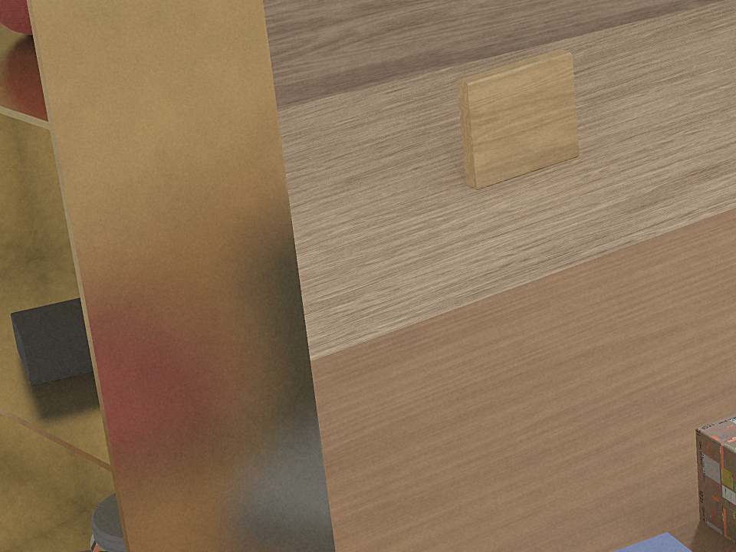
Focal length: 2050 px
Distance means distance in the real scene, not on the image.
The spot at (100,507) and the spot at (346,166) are 3.10 m apart.
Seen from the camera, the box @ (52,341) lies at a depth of 1.39 m.
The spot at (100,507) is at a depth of 1.44 m.
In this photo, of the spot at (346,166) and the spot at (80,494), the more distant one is the spot at (346,166).
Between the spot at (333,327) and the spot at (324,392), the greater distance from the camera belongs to the spot at (333,327).
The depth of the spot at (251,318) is 1.33 m.
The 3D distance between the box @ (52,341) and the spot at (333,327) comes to 2.38 m.
